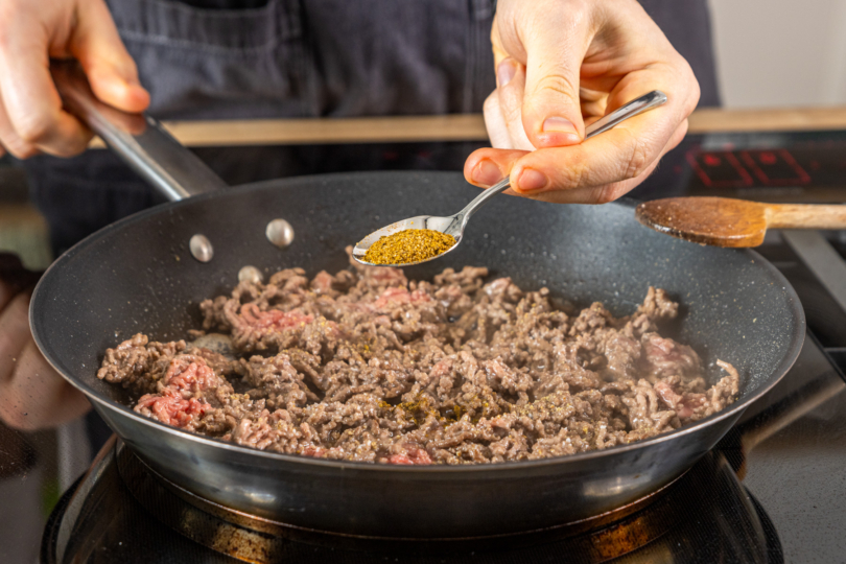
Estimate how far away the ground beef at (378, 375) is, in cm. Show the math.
Edge pixels: (96, 371), (737, 371)
True size ≈ 24.6 cm
Size in the image = 737 − 96 = 641 px
Focal length ≈ 1720 px
Depth = focal length × true size ÷ size in the image = 1720 × 24.6 ÷ 641 = 66.0 cm
